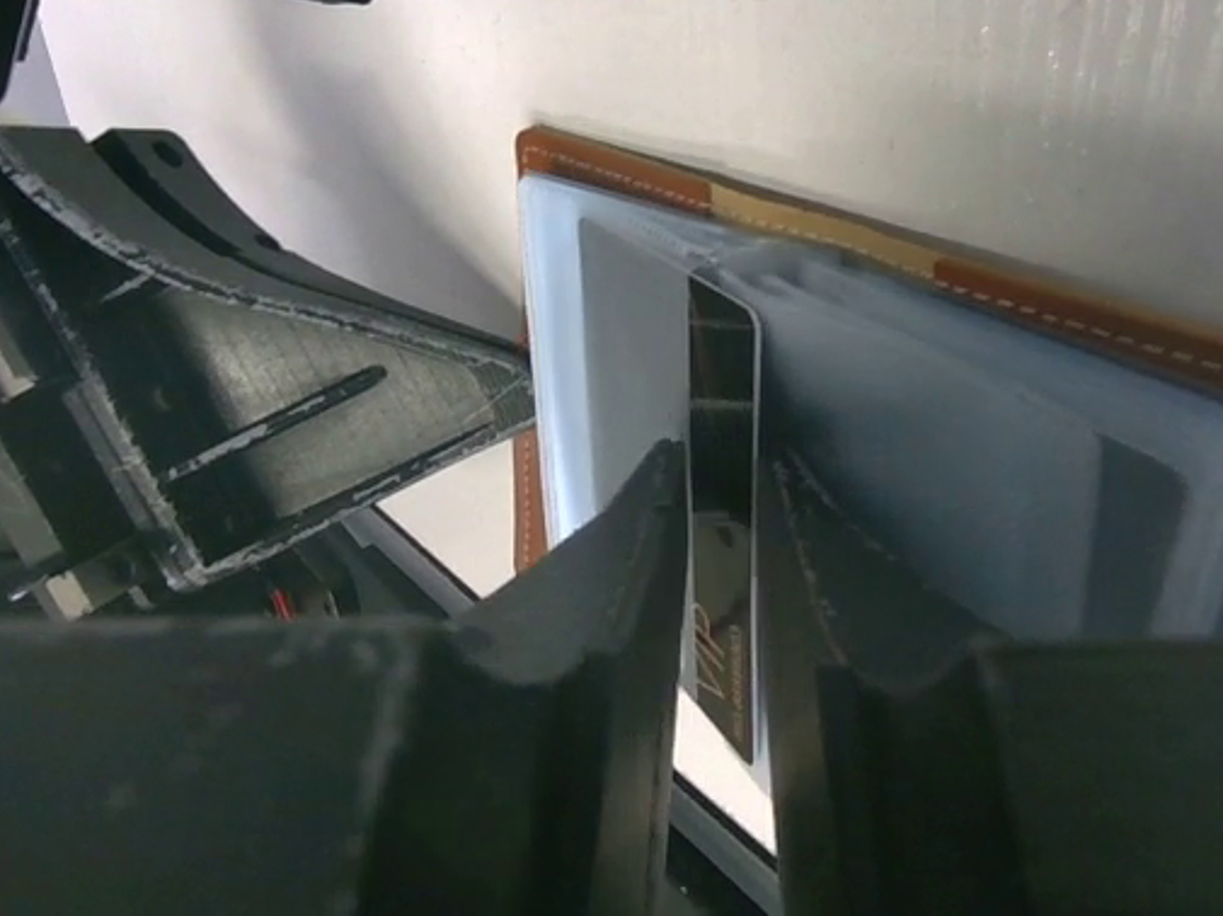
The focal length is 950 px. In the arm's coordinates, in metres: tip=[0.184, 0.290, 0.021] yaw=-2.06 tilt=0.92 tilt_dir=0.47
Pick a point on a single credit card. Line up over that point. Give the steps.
Single credit card: pixel (722, 347)
Where the gripper would land: (788, 428)
Offset right in the picture ≈ 0.003 m
Offset up in the picture ≈ 0.021 m
Picture right, in the arm's axes = (cos(yaw), sin(yaw)) = (cos(-2.06), sin(-2.06)) = (-0.470, -0.883)
Picture up, in the arm's axes = (-sin(yaw), cos(yaw)) = (0.883, -0.470)
Move = offset right × picture right + offset up × picture up = 0.003 × (-0.470, -0.883) + 0.021 × (0.883, -0.470) = (0.017, -0.013) m
New position = tip + move = (0.184, 0.290) + (0.017, -0.013) = (0.201, 0.277) m
Length of the move = √(0.017² + (-0.013)²) = 0.021 m
Lined up already (within 0.02 m)? 0.021 ≥ 0.02, so no
